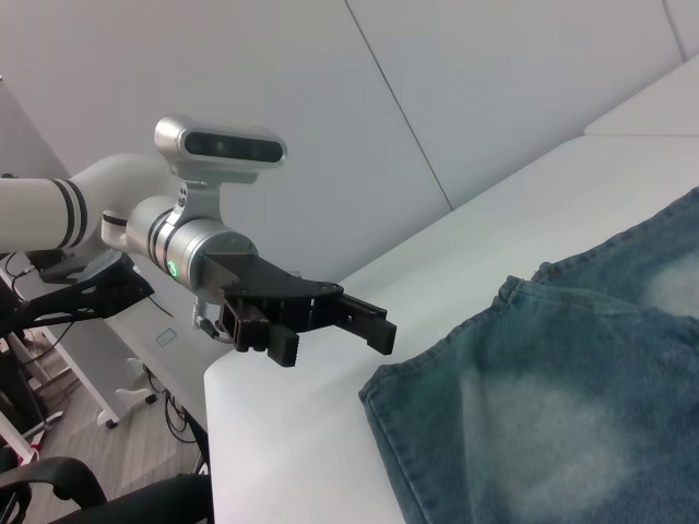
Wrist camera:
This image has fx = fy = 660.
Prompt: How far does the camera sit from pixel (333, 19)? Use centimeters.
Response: ~80.8cm

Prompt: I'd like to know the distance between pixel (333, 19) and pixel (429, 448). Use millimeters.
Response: ~549mm

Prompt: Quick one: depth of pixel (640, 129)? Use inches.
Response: ~31.5in

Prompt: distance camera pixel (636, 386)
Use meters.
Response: ~0.414m

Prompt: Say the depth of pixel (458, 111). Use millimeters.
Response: ~881mm

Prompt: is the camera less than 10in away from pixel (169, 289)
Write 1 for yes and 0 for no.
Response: 0

